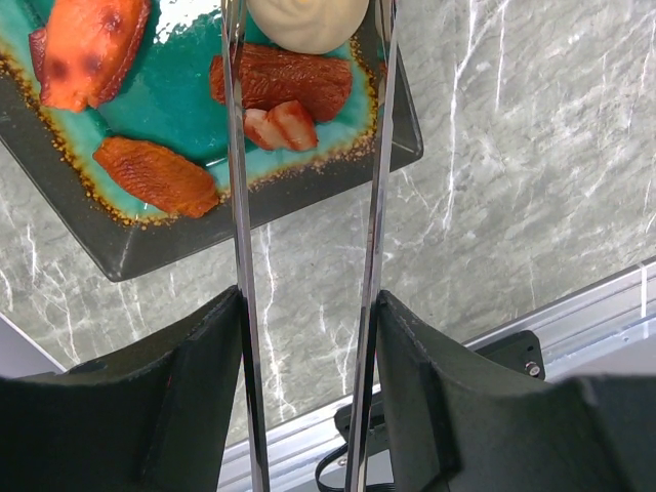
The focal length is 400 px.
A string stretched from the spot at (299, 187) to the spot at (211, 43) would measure 9 cm.
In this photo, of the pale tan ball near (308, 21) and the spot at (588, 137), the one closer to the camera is the pale tan ball near (308, 21).
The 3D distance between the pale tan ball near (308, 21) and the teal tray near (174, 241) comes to 14 cm.
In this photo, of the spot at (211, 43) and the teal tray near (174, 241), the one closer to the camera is the spot at (211, 43).
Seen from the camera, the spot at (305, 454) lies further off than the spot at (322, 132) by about 16 cm.
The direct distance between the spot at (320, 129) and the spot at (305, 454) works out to 32 cm.
